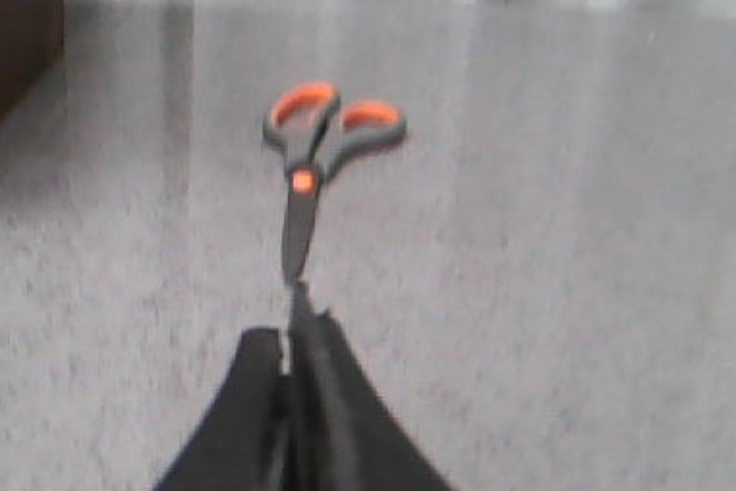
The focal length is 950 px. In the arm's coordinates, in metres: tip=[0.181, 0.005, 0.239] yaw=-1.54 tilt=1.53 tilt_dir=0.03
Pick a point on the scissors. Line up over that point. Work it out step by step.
Scissors: at (308, 128)
Where the gripper would land: below the picture
Error right in the picture ≈ 0.013 m
Error up in the picture ≈ 0.385 m
Picture right, in the arm's axes = (cos(yaw), sin(yaw)) = (cos(-1.54), sin(-1.54)) = (0.031, -1.000)
Picture up, in the arm's axes = (-sin(yaw), cos(yaw)) = (1.000, 0.031)
Move = error right · picture right + error up · picture up = 0.013 · (0.031, -1.000) + 0.385 · (1.000, 0.031) = (0.385, -0.001) m
Target = tip + move = (0.181, 0.005) + (0.385, -0.001) = (0.566, 0.004) m
Length of the move = √(0.385² + (-0.001)²) = 0.385 m
Already lined up (within 0.02 m)? 0.385 ≥ 0.02, so no
